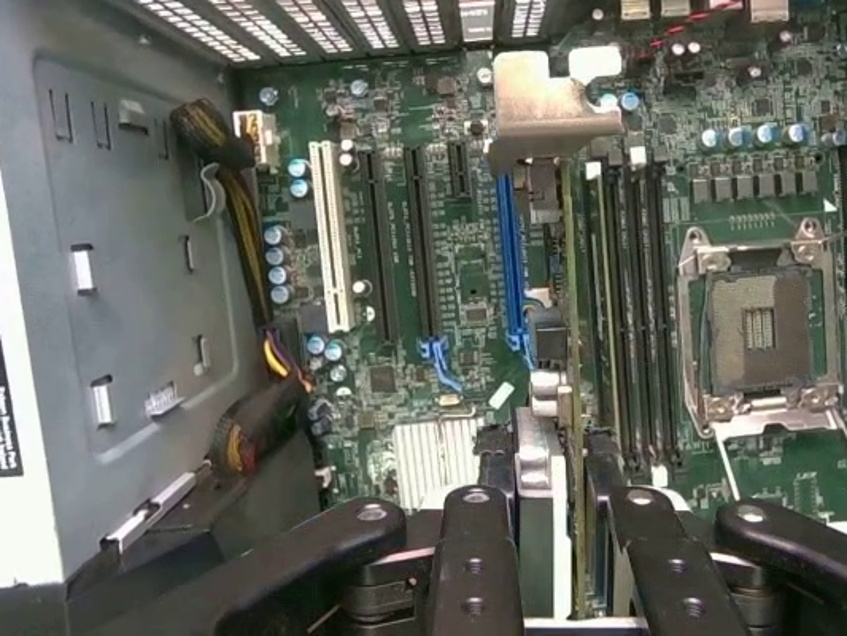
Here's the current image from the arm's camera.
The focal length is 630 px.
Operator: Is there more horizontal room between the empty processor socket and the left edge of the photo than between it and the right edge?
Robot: yes
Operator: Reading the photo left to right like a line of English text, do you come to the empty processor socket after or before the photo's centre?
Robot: after
